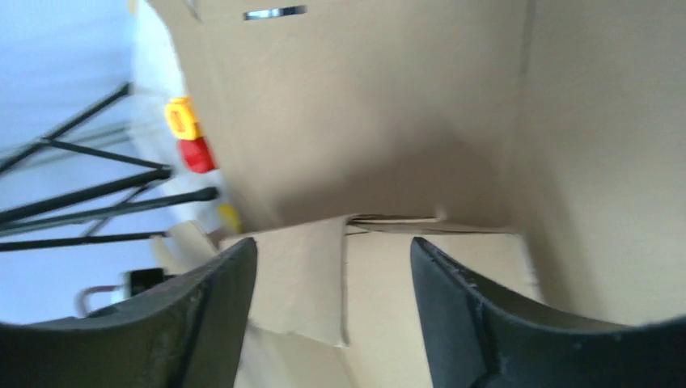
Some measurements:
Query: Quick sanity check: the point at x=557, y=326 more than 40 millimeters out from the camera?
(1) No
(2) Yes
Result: 2
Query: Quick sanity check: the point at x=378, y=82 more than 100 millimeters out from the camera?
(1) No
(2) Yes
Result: 2
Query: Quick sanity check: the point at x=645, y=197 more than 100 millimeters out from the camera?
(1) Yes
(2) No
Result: 1
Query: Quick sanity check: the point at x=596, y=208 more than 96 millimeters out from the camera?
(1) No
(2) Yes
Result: 2
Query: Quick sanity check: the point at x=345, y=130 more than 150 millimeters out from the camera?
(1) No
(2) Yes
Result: 2
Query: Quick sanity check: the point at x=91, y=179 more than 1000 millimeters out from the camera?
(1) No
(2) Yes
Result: 1
